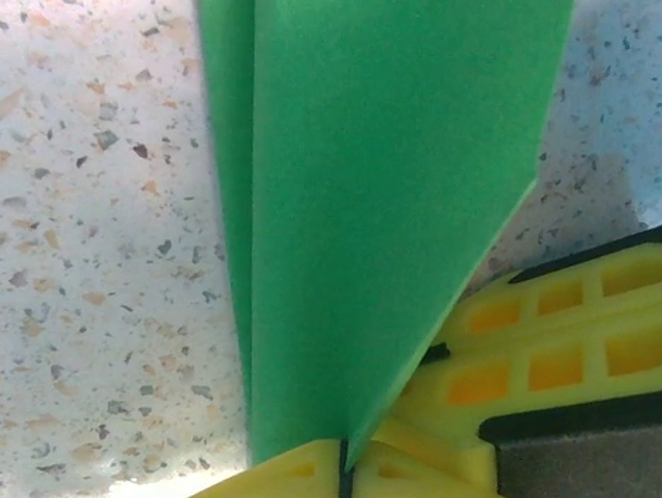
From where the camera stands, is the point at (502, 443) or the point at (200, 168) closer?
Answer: point at (502, 443)
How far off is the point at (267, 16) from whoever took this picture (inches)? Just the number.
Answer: 3.6
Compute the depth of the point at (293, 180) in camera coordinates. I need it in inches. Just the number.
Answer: 3.8
